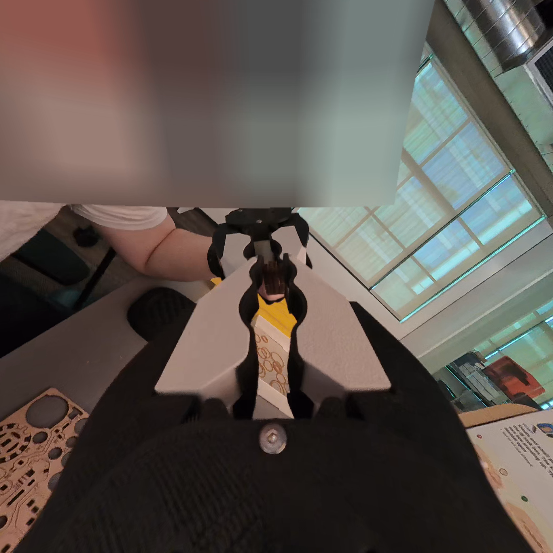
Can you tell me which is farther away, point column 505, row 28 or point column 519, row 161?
point column 519, row 161
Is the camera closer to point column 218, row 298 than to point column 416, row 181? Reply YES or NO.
YES
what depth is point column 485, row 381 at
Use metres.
2.77 m
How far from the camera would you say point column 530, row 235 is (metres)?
2.82 m
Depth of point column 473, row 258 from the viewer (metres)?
3.05 m
